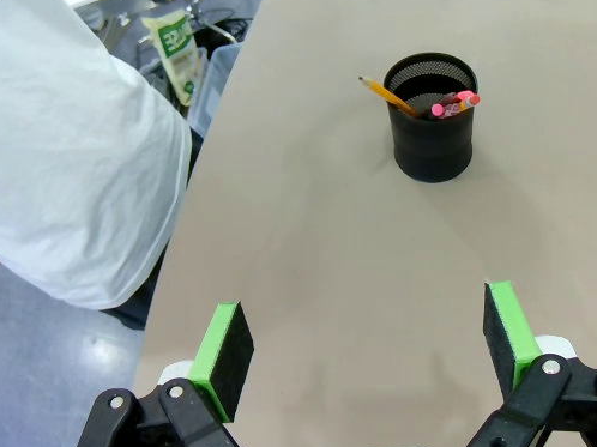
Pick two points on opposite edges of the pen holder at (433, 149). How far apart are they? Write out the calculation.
Physical span ~ 12.5 cm
Edges: (430, 53), (430, 181)
Span in pixels = 181 - 53 = 128 px
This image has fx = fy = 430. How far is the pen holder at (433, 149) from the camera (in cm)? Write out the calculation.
Depth = focal length * physical span / span in pixels = 430 * 12.5 / 128 = 42.0 cm
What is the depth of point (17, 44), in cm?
34.5
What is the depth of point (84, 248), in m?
0.473
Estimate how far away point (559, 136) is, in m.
0.435
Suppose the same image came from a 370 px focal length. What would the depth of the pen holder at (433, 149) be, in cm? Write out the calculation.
Depth = focal length * physical span / span in pixels = 370 * 12.5 / 128 = 36.1 cm
